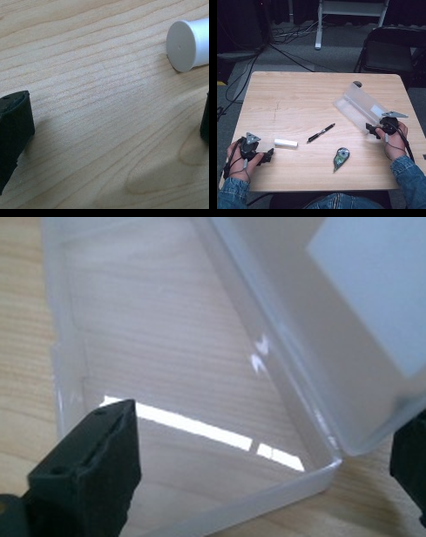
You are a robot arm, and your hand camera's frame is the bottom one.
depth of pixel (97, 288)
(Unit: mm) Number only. 177
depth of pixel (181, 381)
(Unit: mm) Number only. 140
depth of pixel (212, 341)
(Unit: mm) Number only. 149
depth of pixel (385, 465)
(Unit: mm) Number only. 109
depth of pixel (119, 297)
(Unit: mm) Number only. 171
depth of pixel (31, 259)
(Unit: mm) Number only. 199
